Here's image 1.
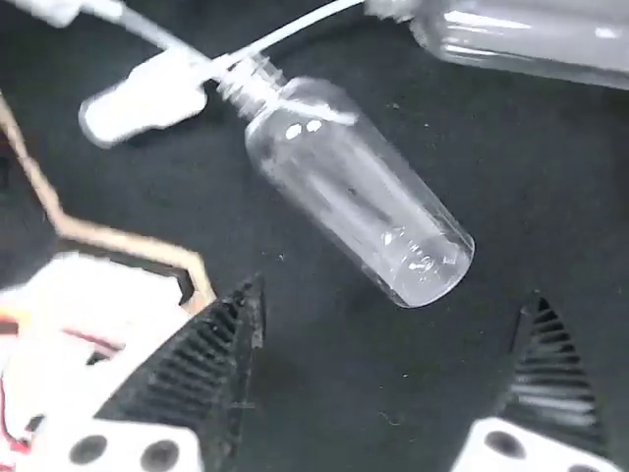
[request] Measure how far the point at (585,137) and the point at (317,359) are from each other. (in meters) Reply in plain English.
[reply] Around 0.161 m.
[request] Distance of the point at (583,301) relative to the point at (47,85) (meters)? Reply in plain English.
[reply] Close to 0.262 m.
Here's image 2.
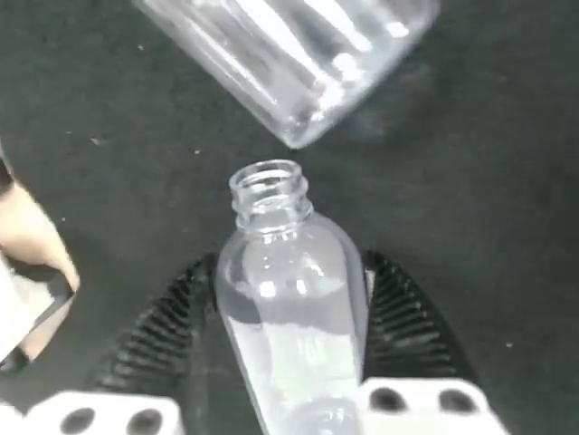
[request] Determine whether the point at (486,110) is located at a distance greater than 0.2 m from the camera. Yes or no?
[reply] no
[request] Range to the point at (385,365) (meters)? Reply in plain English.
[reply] The depth is 0.088 m.
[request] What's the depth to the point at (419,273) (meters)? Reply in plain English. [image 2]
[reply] Approximately 0.139 m.
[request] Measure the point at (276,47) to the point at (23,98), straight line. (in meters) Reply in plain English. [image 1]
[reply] My estimate is 0.102 m.
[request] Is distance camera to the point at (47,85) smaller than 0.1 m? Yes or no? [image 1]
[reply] no
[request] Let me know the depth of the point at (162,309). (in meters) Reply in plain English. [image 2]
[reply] Close to 0.104 m.
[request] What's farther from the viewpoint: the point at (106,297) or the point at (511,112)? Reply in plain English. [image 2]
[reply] The more distant is the point at (106,297).
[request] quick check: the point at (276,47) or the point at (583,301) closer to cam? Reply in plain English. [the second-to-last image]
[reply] The point at (276,47) is closest.
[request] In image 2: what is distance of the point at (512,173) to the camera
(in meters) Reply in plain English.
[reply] That's 0.118 m.
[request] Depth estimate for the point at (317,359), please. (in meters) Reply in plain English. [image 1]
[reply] Maybe 0.231 m.
